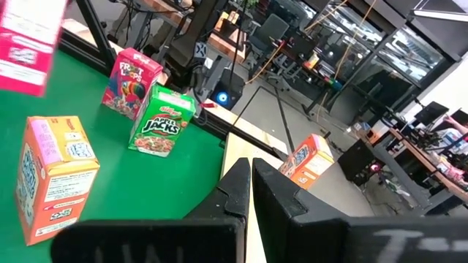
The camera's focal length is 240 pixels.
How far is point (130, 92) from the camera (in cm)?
45.6
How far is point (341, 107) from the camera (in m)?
4.498
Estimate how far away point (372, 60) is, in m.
4.061
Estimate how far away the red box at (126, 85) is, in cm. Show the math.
Real size ≈ 12.3 cm
Edges: (113, 109), (144, 55)
Size in pixels = √((144 − 113)² + (109 − 55)²) = 62 px
Distance from the camera = focal length × real size ÷ size in pixels = 240 × 12.3 ÷ 62 = 47.6 cm
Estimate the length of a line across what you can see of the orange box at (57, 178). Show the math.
Real size ≈ 13.0 cm
Edges: (51, 236), (64, 116)
Size in pixels = √((64 − 51)² + (236 − 116)²) = 121 px
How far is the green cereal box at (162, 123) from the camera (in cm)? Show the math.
Real size ≈ 7.7 cm
Edges: (138, 114), (181, 131)
Size in pixels = √((181 − 138)² + (131 − 114)²) = 46 px
Distance from the camera = focal length × real size ÷ size in pixels = 240 × 7.7 ÷ 46 = 40.2 cm
